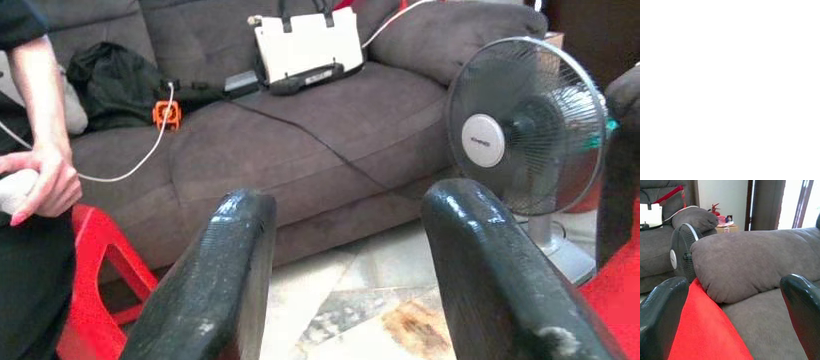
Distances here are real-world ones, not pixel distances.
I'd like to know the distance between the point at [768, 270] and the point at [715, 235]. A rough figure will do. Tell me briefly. Just about 226 mm.
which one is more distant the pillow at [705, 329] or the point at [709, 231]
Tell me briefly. My answer is the point at [709, 231].
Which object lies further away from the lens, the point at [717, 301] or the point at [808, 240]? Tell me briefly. It would be the point at [808, 240].
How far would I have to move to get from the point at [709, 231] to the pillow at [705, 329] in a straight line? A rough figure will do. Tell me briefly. Around 745 mm, point to point.
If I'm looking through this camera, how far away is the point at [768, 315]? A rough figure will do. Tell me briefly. Looks like 400 mm.
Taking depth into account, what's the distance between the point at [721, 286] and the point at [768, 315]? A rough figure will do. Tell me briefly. Looks like 146 mm.
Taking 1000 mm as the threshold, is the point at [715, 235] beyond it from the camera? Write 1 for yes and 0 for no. 0
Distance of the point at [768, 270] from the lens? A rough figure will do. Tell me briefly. Estimated at 486 mm.
